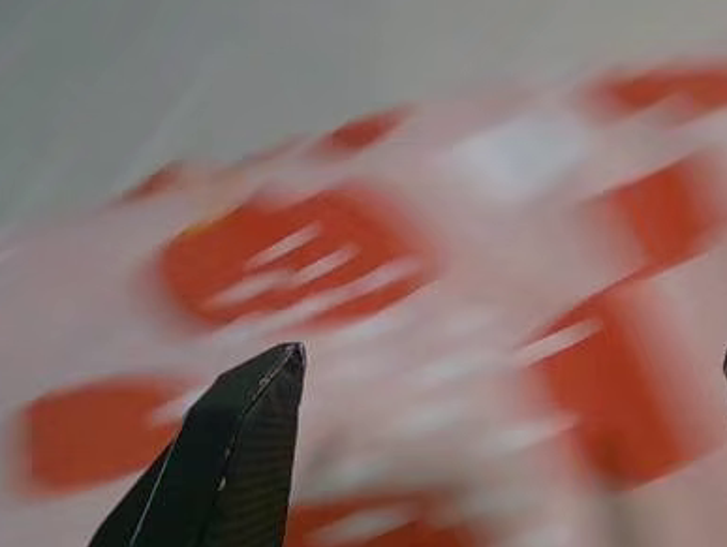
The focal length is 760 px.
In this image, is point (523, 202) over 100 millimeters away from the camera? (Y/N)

Y

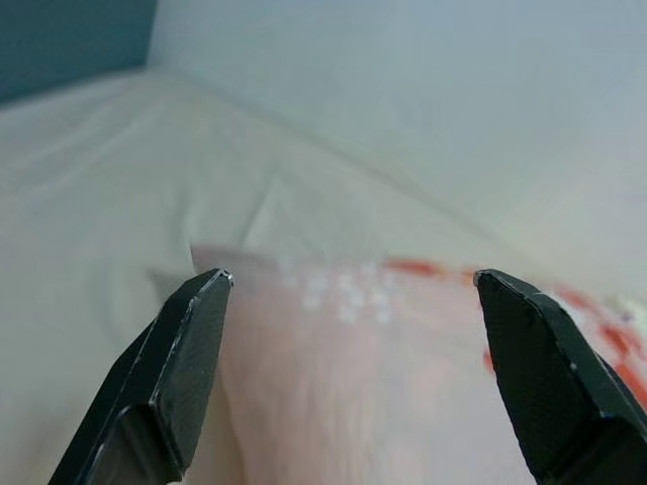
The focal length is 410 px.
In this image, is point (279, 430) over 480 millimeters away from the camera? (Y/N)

N

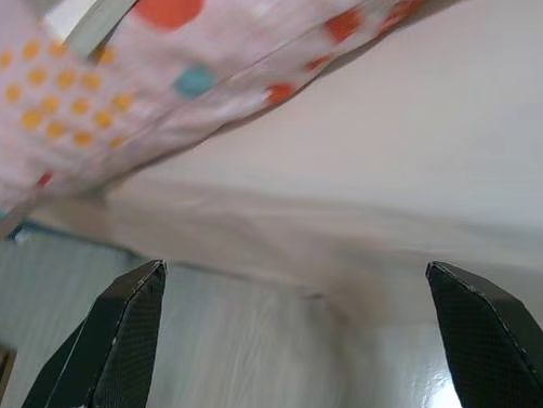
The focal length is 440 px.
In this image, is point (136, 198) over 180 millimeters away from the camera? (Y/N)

Y

